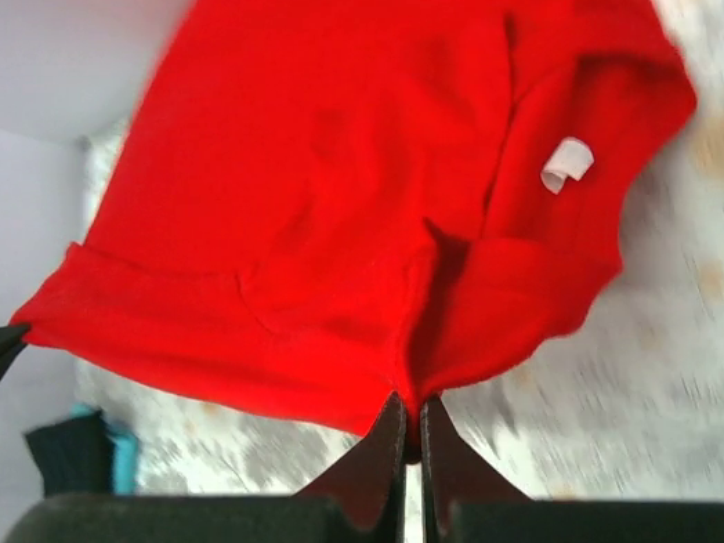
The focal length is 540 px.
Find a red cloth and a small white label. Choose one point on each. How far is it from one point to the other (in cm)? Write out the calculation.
Red cloth: pixel (329, 231), depth ≈ 34.7 cm
Small white label: pixel (572, 158), depth ≈ 25.7 cm
Offset across the image ≈ 13.1 cm
Depth offset = 34.7 - 25.7 = 9.0 cm
Total distance = √(offset across the image² + depth offset²) = √(13.1² + 9.0²) = 15.9 cm
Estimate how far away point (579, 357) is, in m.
0.31
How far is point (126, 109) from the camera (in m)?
0.75
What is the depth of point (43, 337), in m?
0.51
